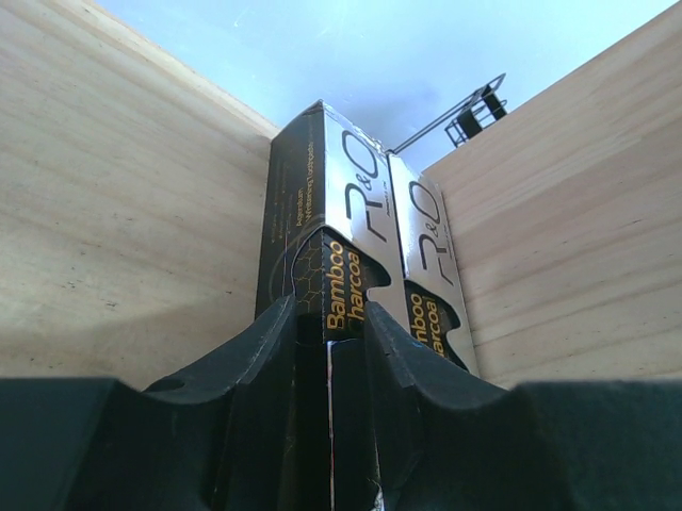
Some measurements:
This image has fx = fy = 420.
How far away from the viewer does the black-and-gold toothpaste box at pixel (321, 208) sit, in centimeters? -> The black-and-gold toothpaste box at pixel (321, 208) is at a depth of 16.4 cm.
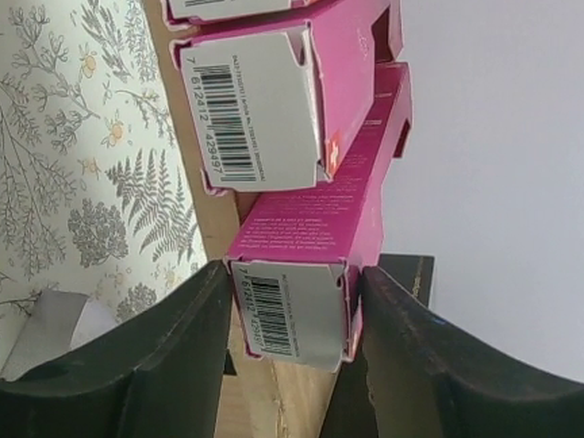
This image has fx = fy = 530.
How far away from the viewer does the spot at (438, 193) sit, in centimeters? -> The spot at (438, 193) is at a depth of 59.9 cm.
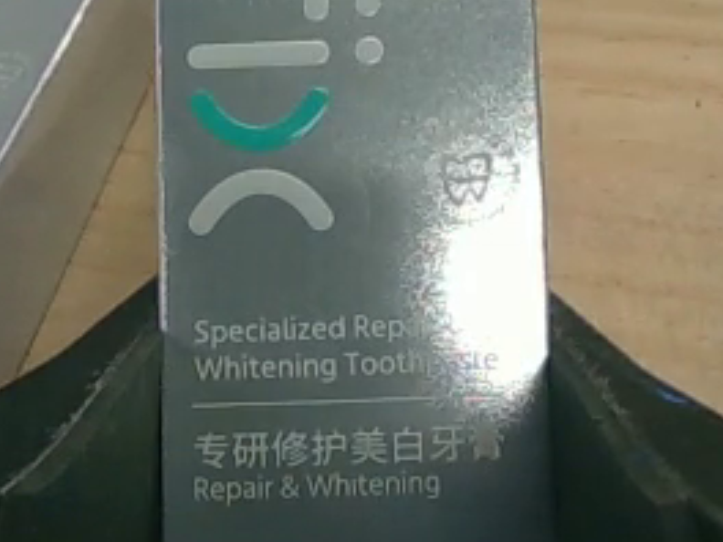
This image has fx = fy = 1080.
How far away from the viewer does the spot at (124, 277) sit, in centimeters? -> The spot at (124, 277) is at a depth of 21.5 cm.
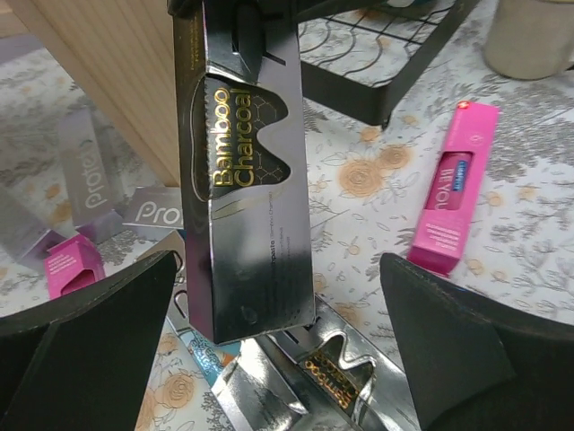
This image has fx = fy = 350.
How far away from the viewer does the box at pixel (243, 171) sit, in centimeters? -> The box at pixel (243, 171) is at a depth of 13.6 cm.
